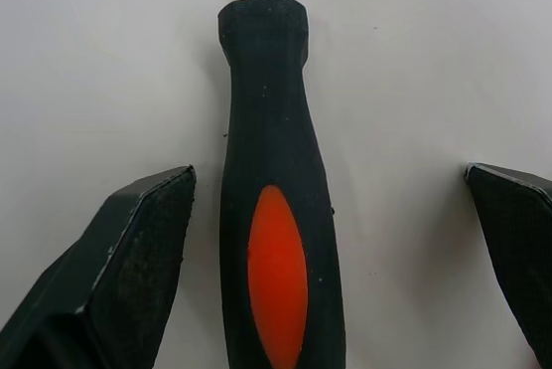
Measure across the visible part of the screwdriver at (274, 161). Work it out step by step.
Real size ≈ 2.1 cm
Endpoints: (224, 166), (320, 158)
Size in pixels = √((320 − 224)² + (166 − 158)²) = 96 px
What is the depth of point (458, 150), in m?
0.101
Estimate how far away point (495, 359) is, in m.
0.089
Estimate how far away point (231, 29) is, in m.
0.093
